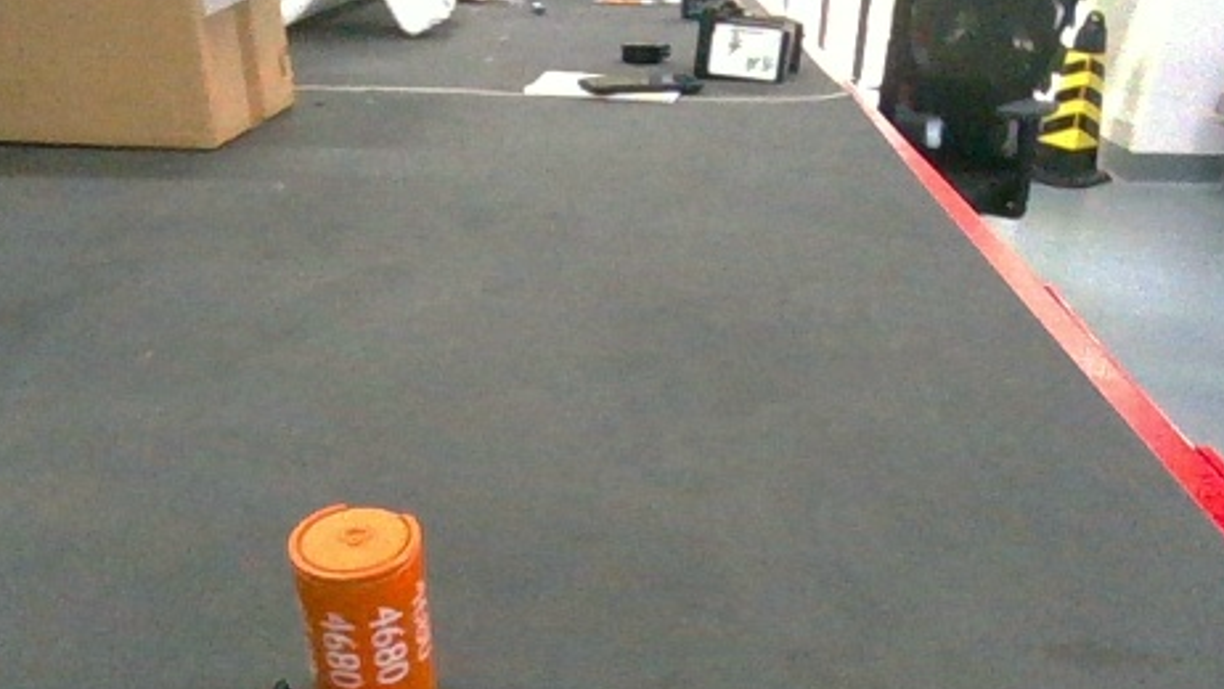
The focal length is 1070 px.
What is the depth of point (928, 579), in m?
0.51
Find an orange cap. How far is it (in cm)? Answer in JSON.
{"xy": [361, 621], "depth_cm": 37.3}
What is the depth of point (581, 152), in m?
1.21
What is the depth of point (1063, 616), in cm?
48.6
